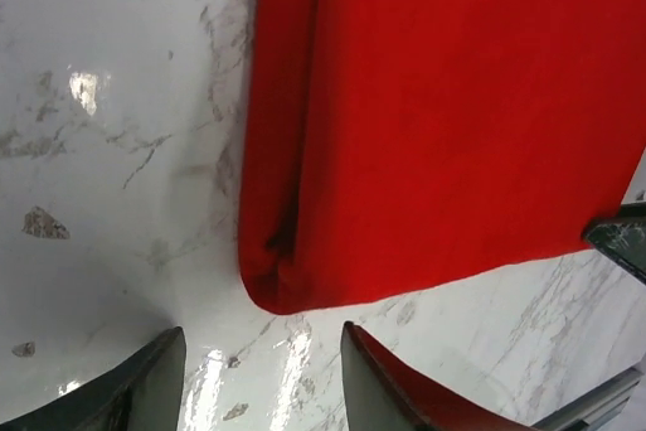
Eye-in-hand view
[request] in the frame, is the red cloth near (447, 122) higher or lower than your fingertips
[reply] higher
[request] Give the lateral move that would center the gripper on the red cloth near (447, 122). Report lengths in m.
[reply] 0.062 m to the right
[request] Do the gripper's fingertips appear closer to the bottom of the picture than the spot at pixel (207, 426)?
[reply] no
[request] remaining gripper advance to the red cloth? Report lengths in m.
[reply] 0.061 m
